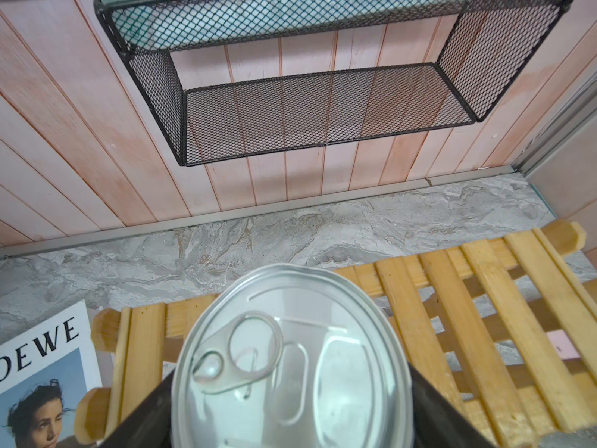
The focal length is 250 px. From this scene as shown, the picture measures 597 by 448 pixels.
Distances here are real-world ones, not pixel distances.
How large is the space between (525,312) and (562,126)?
565 mm

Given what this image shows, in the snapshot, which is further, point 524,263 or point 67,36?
point 67,36

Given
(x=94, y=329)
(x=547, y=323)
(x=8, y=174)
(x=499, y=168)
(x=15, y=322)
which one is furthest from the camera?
(x=499, y=168)

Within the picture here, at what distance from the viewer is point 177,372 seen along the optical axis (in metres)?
0.072

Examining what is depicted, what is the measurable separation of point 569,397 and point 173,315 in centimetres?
22.0

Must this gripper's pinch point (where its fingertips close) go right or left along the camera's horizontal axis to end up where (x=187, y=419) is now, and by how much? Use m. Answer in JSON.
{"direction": "left", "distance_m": 0.028}

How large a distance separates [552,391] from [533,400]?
0.011 m

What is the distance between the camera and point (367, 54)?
0.342 m

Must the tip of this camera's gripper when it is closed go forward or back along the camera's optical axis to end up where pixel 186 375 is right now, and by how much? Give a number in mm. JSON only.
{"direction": "back", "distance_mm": 22}

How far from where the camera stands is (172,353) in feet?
0.467

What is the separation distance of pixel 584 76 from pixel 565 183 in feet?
0.630

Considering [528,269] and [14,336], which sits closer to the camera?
[528,269]

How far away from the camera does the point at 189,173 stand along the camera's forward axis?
0.445 metres

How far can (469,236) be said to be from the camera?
49.0 centimetres

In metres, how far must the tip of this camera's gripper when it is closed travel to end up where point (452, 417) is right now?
0.052

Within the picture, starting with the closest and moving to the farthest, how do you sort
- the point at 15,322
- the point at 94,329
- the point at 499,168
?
the point at 94,329 → the point at 15,322 → the point at 499,168

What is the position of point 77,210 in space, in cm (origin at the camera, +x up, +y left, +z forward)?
(2.4, 41.3, 45.7)

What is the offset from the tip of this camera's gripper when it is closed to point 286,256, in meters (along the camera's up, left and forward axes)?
(-0.005, 0.021, 0.373)

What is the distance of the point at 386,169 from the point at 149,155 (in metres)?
0.443

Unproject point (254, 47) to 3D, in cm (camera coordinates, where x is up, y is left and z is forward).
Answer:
(20.2, 5.5, 31.0)

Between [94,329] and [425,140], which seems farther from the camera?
[425,140]

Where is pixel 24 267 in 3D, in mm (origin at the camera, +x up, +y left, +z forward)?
(-75, 513, 451)

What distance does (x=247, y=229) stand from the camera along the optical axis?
0.494 meters

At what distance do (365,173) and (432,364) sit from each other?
1.413 ft

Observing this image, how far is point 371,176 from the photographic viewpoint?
540mm

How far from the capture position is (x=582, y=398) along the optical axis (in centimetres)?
13.2

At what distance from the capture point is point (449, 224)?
0.502m
